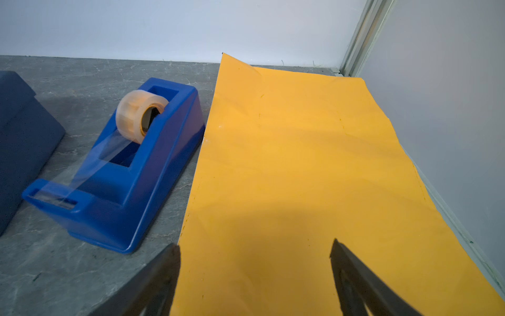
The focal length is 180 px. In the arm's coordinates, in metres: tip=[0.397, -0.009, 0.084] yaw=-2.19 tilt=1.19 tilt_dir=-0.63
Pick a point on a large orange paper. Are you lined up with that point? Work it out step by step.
Large orange paper: pixel (306, 174)
Spot straight below the gripper: (249, 277)
Gap right in the picture ≈ 0.066 m
Gap up in the picture ≈ 0.096 m
Picture right, in the arm's axes = (cos(yaw), sin(yaw)) = (cos(-2.19), sin(-2.19)) = (-0.580, -0.814)
Picture up, in the arm's axes = (-sin(yaw), cos(yaw)) = (0.814, -0.580)
Move = gap right * picture right + gap up * picture up = 0.066 * (-0.580, -0.814) + 0.096 * (0.814, -0.580) = (0.040, -0.109) m
Goal = tip + move = (0.397, -0.009) + (0.040, -0.109) = (0.437, -0.118) m
Distance to move = sqrt(0.040^2 + (-0.109)^2) = 0.116 m
Lined up (within 0.02 m)? 0.116 >= 0.02, so no
